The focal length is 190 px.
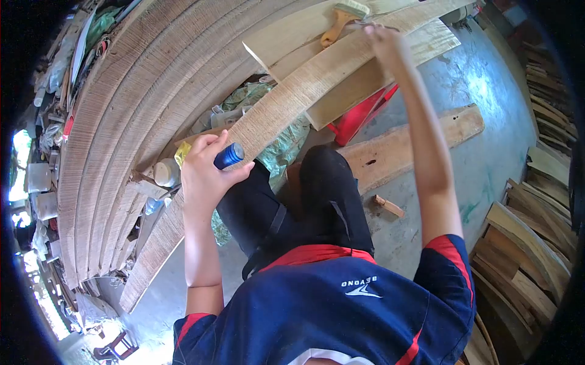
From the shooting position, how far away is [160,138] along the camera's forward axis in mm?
602

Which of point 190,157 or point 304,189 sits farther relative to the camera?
point 304,189

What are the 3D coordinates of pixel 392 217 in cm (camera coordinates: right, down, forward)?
(45.5, 13.9, 79.5)

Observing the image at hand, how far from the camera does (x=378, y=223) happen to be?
804mm

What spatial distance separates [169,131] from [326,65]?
0.68 m

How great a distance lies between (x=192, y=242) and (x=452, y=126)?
1.20 meters

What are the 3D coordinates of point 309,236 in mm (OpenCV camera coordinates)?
(36, 127, 484)

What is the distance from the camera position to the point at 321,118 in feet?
1.03

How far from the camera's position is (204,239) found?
27.4cm

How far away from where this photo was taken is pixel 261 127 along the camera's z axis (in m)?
0.30

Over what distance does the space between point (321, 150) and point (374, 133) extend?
0.36m

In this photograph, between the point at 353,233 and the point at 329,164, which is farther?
the point at 329,164

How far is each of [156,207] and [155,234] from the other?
0.67 meters

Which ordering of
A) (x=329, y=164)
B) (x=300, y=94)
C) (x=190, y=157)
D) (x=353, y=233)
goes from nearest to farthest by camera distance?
(x=190, y=157)
(x=300, y=94)
(x=353, y=233)
(x=329, y=164)

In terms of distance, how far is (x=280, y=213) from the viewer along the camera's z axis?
20.76 inches

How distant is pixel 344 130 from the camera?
625 mm

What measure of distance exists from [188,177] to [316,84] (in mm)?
257

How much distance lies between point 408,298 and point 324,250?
11.13 inches

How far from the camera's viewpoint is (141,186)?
0.63m

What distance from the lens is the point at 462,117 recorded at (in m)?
0.70

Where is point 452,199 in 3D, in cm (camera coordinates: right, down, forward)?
(25.5, 1.8, 22.7)

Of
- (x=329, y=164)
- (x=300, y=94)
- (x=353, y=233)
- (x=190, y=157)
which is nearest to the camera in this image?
(x=190, y=157)
